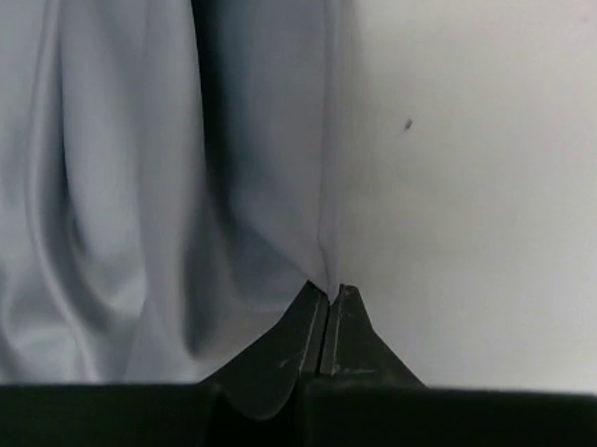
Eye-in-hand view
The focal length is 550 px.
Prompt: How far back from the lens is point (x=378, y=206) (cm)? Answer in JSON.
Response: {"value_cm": 29.1}

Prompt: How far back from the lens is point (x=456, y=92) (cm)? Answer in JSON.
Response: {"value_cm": 27.8}

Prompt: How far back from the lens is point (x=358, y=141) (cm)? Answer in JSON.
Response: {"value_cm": 27.9}

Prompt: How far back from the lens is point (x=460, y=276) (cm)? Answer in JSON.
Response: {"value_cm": 30.7}

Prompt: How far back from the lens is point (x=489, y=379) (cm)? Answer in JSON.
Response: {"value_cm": 32.7}

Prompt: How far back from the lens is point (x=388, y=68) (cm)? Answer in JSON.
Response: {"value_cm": 27.1}

